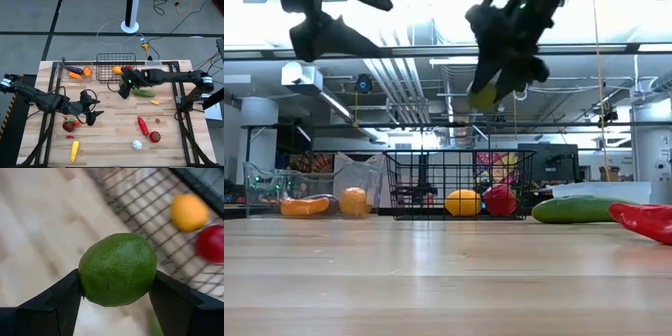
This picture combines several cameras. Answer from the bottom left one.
Query: How far is the fingertip position from the green lime at [118, 269]? In centimeters, please. Round it.
Result: Roughly 3 cm
